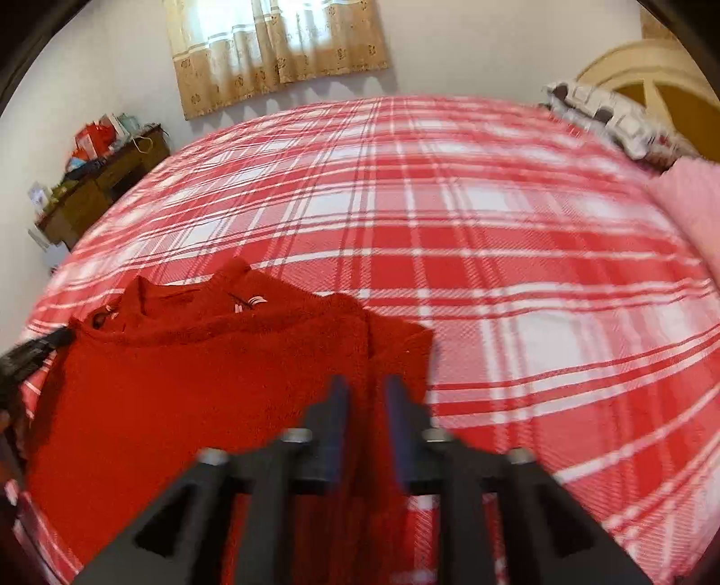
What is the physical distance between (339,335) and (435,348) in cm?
5.5

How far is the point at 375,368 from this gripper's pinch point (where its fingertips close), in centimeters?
1.1

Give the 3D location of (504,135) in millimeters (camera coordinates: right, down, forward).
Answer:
(265, -328, 393)

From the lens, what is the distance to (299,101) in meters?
1.436

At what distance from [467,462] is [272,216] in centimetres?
27.8

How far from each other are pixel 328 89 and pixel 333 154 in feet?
5.152

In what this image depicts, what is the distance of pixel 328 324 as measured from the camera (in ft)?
0.506

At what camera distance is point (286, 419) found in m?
0.126

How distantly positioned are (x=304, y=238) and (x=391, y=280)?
0.306ft

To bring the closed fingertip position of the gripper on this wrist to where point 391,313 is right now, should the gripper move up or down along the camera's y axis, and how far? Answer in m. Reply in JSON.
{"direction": "up", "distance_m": 0.034}

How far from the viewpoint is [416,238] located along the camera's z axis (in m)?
0.213

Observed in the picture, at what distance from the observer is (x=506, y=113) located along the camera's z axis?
0.544m

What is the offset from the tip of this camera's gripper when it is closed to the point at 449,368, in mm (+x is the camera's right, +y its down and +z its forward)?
(46, -4, 15)

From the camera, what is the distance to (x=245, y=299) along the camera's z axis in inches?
7.20

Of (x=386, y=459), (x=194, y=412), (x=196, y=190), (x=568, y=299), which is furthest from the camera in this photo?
(x=196, y=190)

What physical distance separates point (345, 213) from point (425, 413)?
0.678 ft

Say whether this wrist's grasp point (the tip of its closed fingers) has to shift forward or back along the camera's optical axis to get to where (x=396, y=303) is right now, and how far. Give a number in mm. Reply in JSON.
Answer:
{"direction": "forward", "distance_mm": 46}

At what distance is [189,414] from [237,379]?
1.62 inches

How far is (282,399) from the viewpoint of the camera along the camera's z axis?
132 millimetres

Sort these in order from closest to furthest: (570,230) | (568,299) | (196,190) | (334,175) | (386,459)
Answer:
(386,459) → (568,299) → (570,230) → (334,175) → (196,190)

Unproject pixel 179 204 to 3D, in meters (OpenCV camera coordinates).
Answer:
(-0.311, -0.179, 0.369)

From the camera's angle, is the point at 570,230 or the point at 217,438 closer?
the point at 217,438

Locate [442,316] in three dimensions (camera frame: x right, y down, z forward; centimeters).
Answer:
(4.8, 0.4, 16.5)

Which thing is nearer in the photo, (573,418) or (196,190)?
(573,418)

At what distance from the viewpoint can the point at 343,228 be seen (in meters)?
0.232

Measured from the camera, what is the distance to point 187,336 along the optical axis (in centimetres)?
16.9

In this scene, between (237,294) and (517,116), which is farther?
(517,116)
